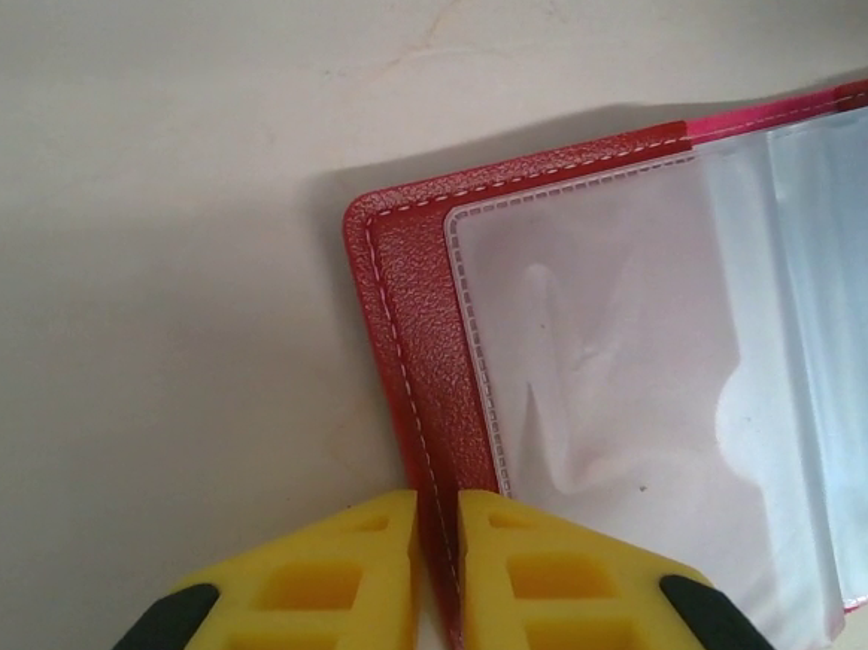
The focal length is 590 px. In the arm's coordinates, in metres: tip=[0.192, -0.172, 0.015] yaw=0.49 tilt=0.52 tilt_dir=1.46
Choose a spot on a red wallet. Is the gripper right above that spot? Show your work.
Red wallet: pixel (413, 276)
Going straight down, the gripper lands at: (438, 519)
Gap right in the picture: about -0.004 m
Gap up in the picture: about 0.039 m
Picture right, in the arm's axes = (cos(yaw), sin(yaw)) = (cos(0.49), sin(0.49)) = (0.882, 0.471)
Picture up, in the arm's axes = (-sin(yaw), cos(yaw)) = (-0.471, 0.882)
Move = gap right * picture right + gap up * picture up = -0.004 * (0.882, 0.471) + 0.039 * (-0.471, 0.882) = (-0.022, 0.033) m
Target = tip + move = (0.192, -0.172) + (-0.022, 0.033) = (0.170, -0.139) m
Distance to move = sqrt((-0.022)^2 + 0.033^2) = 0.040 m
Lined up (within 0.02 m)? 0.040 >= 0.02, so no
